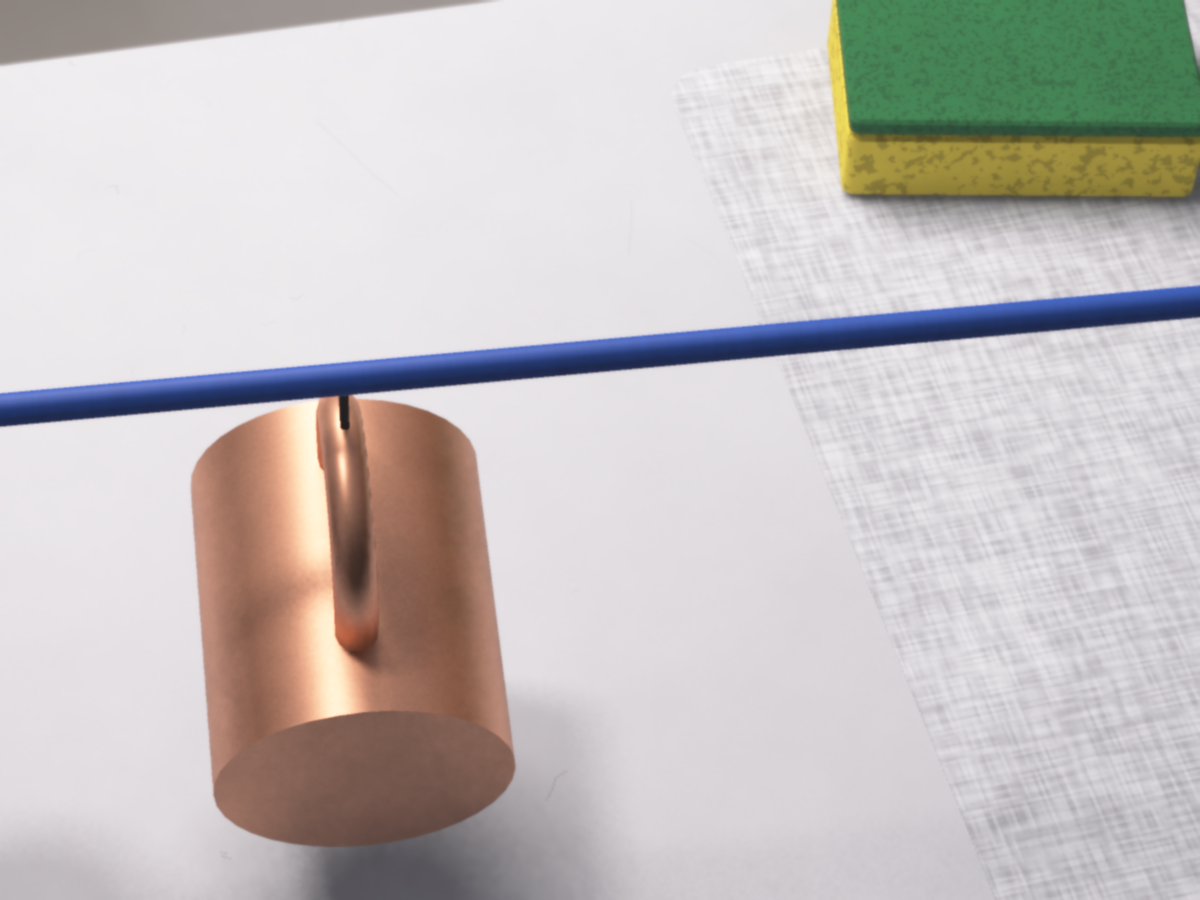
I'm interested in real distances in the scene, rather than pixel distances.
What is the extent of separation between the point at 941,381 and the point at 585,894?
0.657 ft

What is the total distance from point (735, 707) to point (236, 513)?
163 mm

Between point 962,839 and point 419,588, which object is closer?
point 419,588

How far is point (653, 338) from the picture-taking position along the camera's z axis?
0.73 meters

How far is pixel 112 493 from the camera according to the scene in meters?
0.92

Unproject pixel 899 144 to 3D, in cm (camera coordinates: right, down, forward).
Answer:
(8.7, -8.9, 98.4)

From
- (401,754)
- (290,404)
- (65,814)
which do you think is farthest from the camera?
(290,404)

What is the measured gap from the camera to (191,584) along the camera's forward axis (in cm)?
89.9

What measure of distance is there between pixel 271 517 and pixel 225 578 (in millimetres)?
18

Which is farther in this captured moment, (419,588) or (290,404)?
(290,404)

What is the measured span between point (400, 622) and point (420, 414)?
59 mm

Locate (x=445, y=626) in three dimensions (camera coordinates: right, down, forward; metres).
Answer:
(-0.035, 0.040, 0.764)

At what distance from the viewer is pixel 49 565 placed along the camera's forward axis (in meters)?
0.90

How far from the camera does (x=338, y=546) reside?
0.73 m

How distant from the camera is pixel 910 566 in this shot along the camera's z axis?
91.1 cm

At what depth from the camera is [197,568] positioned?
0.80 metres

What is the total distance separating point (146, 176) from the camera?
99.7 centimetres

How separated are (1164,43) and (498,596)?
0.27 m

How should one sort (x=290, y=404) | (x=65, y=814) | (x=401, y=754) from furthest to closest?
(x=290, y=404), (x=65, y=814), (x=401, y=754)

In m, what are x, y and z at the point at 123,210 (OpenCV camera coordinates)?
(-0.139, -0.070, 0.987)

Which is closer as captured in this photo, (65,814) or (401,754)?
(401,754)

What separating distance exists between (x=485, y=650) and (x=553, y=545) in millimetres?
141

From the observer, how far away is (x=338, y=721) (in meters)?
0.75
